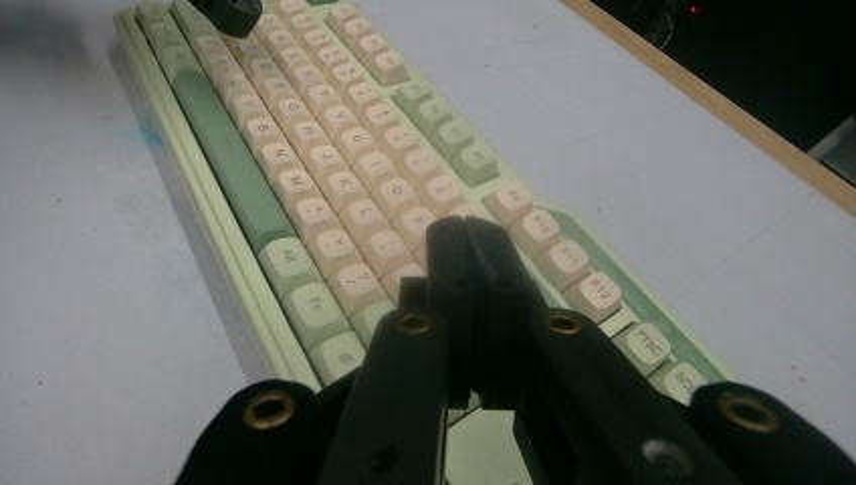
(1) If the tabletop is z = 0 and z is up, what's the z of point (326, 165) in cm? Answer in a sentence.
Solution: It's 3 centimeters up.
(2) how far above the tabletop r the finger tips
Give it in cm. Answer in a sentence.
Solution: The tips are 8 centimeters up.
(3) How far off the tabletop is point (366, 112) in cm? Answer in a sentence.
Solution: Its height is 3 centimeters.
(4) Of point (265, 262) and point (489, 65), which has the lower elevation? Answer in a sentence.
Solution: It's point (489, 65).
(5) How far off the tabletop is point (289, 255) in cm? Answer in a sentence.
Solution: Its height is 3 centimeters.
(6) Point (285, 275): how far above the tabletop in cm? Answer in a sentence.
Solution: Its height is 3 centimeters.
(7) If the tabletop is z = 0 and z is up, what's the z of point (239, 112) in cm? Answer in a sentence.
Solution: Its height is 3 centimeters.
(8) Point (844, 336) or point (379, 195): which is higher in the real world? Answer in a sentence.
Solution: Point (379, 195) is higher.
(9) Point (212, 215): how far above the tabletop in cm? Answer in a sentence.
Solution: Its height is 2 centimeters.
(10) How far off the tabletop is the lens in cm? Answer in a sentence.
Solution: It's 17 centimeters up.
